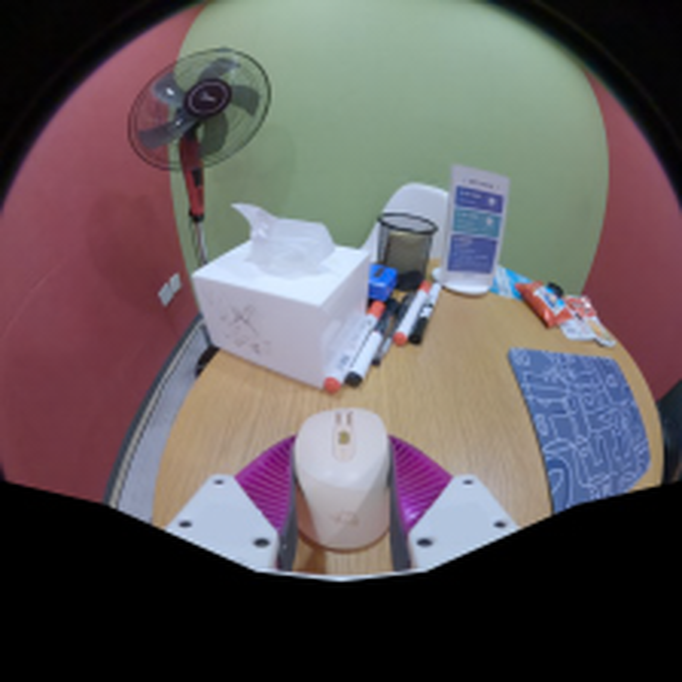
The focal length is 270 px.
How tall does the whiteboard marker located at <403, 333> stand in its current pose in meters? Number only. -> 0.018
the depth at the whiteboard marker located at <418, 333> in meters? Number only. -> 0.296
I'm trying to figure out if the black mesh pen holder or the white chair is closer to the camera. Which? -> black mesh pen holder
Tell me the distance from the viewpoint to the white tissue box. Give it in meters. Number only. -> 0.208
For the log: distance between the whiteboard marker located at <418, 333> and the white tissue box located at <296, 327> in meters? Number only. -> 0.152
